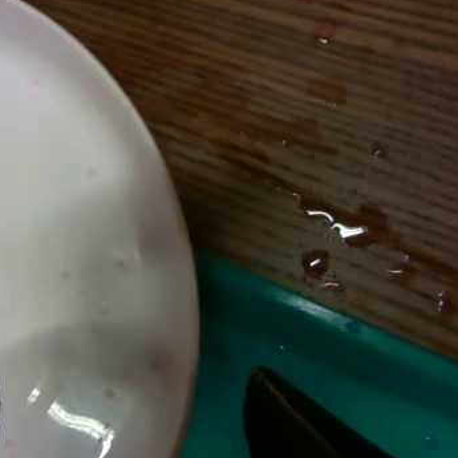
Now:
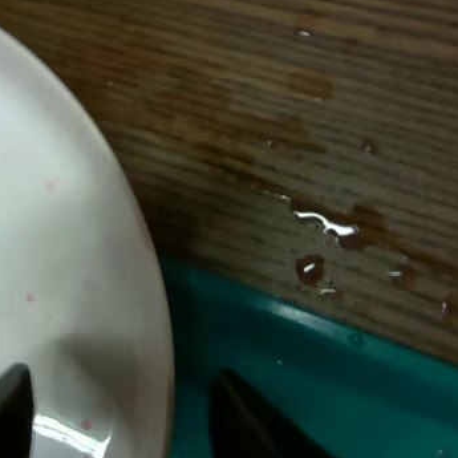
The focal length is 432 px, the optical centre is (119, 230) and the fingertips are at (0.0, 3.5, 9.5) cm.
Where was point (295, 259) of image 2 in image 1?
[302, 253]
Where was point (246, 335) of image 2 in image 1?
[251, 318]
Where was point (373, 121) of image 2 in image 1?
[384, 127]
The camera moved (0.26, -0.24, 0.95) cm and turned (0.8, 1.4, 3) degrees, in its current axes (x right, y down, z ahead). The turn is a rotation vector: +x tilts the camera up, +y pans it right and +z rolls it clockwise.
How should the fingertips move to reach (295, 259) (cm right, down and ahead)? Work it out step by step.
In image 1: (302, 253)
Lens distortion: small
With the camera's turn undone = (302, 253) rotated by (-0.8, -1.4, -3) degrees = (291, 250)
Parallax in y = 250 - 259 = -9 px, too small to triangulate
Estimated depth ≈ 11.8 cm
Right of the camera = (x - centre x) × depth / focal length = (295 - 119) × 11.8 / 432 = 4.8 cm
Down from the camera = (y - centre y) × depth / focal length = (259 - 230) × 11.8 / 432 = 0.8 cm
Offset = (right, down, depth) - fingertips = (4.8, 0.8, 11.8) - (0.0, 3.5, 9.5) = (4.8, -2.7, 2.3) cm
Is that point where the fingertips would close? no
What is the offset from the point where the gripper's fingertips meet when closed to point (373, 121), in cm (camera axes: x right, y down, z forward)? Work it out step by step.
In image 1: (384, 127)
Lens distortion: small
With the camera's turn undone = (384, 127) rotated by (-0.8, -1.4, -3) degrees = (363, 122)
Parallax in x = 363 - 373 = -10 px
Pixels from centre = 363 - 119 = 244 px
Depth = (focal length × move right - pixels from centre × move ahead) / parallax = (432 × 0.26 - 244 × 0.95) / (-10) = (112.32 - 231.8) / (-10) = -119.48 / (-10) = 11.9 cm
Right of the camera = (x - centre x) × depth / focal length = (373 - 119) × 11.9 / 432 = 7.0 cm
Down from the camera = (y - centre y) × depth / focal length = (121 - 230) × 11.9 / 432 = -3.0 cm
Offset = (right, down, depth) - fingertips = (7.0, -3.0, 11.9) - (0.0, 3.5, 9.5) = (7.0, -6.5, 2.4) cm
Is that point where the fingertips would close? no
